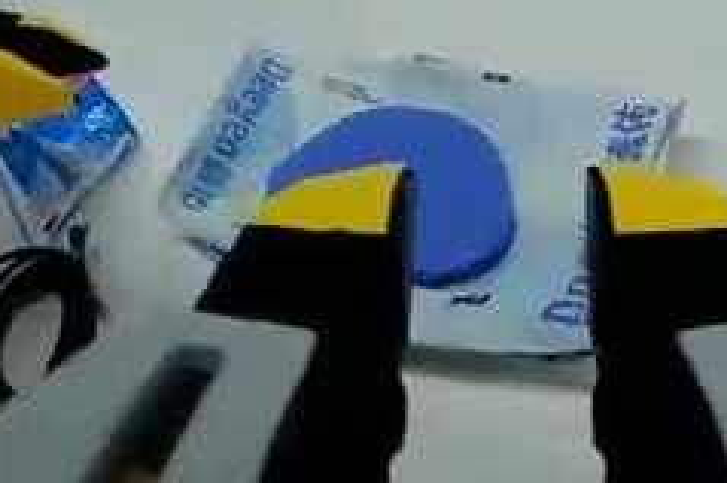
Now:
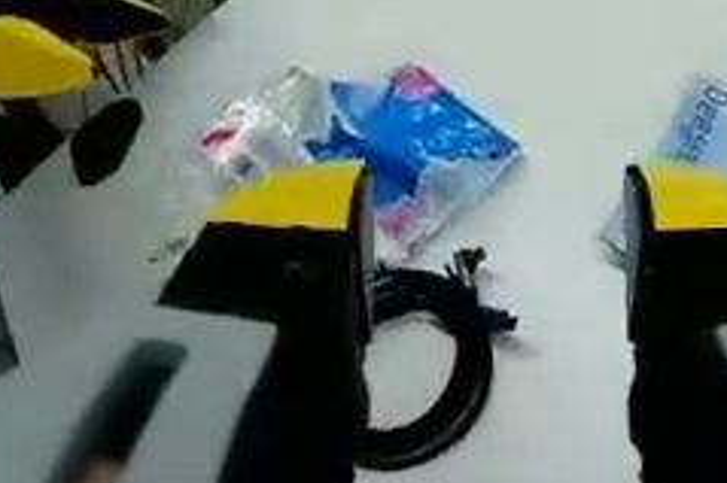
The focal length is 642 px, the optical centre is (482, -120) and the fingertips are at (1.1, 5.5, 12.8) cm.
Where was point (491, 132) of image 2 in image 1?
[118, 116]
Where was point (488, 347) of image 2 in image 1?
[93, 322]
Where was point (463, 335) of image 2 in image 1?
[72, 311]
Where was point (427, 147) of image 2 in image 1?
[70, 135]
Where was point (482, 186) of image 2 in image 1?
[101, 169]
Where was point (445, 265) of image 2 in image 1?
[61, 242]
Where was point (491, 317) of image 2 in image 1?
[93, 293]
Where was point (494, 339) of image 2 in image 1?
[99, 314]
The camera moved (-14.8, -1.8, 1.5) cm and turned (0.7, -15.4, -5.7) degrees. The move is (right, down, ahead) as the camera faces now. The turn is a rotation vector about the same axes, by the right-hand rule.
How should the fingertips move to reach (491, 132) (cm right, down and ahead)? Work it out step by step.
Same point in image 1: (118, 116)
Lens distortion: too large to triangulate
Depth by eye ≈ 36.2 cm
Right of the camera ≈ 0.5 cm
Down from the camera ≈ 15.0 cm
Offset = (right, down, depth) - fingertips = (0.5, 15.0, 36.2) - (1.1, 5.5, 12.8) = (-0.6, 9.5, 23.4) cm
Would closing now pinch that exact spot? no
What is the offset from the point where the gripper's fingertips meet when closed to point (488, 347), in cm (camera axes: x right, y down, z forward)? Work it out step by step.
Same point in image 1: (93, 322)
Lens distortion: too large to triangulate
Depth by eye ≈ 23.3 cm
Right of the camera ≈ 0.2 cm
Down from the camera ≈ 21.2 cm
Offset = (right, down, depth) - fingertips = (0.2, 21.2, 23.3) - (1.1, 5.5, 12.8) = (-0.9, 15.7, 10.5) cm
Would closing now pinch that exact spot? no
